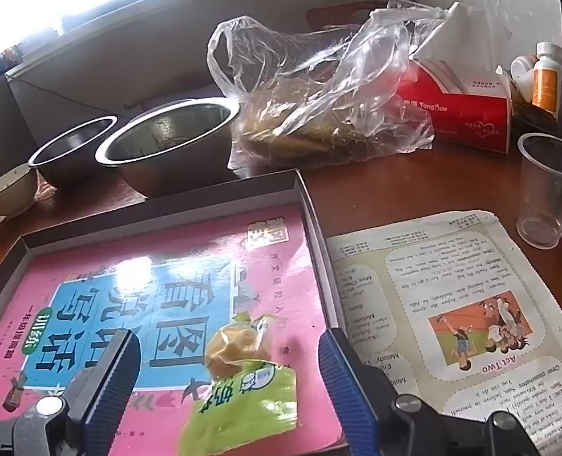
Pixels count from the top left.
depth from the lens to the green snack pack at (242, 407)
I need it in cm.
around 13.0 cm
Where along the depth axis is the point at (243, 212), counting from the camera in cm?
around 30.7 cm
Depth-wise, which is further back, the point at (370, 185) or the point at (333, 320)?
the point at (370, 185)
